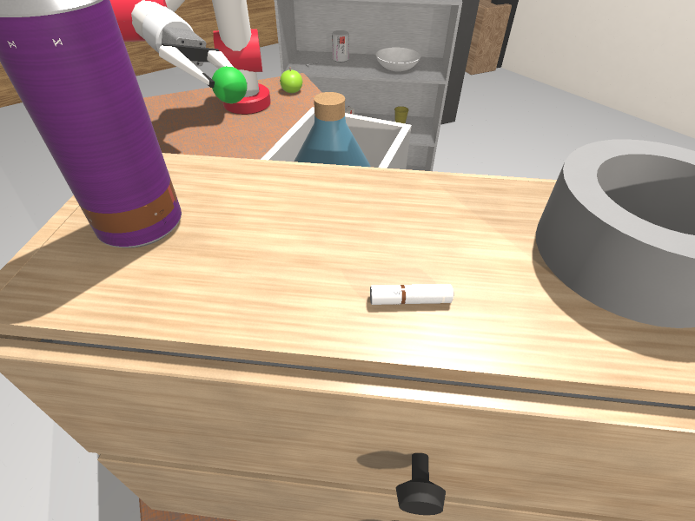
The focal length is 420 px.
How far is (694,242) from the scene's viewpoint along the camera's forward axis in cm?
19.6

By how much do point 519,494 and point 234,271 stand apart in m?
0.235

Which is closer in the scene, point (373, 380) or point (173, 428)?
point (373, 380)

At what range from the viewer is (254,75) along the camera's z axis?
1.027 metres

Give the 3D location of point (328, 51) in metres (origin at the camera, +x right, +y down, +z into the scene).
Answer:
(-0.086, -0.965, 1.928)

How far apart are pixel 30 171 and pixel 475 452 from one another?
2734mm

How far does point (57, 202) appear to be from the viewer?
204.5cm

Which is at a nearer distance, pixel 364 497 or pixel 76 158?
pixel 76 158

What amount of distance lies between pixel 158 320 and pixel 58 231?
0.112m

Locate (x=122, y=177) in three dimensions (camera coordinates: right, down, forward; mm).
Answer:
(-120, -44, 224)

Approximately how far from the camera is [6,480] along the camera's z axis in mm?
1153

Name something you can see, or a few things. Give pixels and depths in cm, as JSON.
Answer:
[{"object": "ball", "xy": [229, 84], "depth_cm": 66.2}, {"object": "battery", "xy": [411, 293], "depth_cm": 22.3}]

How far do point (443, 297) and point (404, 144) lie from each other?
579mm

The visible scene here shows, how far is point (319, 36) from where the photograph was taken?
1885 millimetres

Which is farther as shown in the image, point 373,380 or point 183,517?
point 183,517

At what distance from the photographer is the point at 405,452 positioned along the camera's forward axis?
0.248 meters

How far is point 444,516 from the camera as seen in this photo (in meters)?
0.326

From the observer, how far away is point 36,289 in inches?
9.24
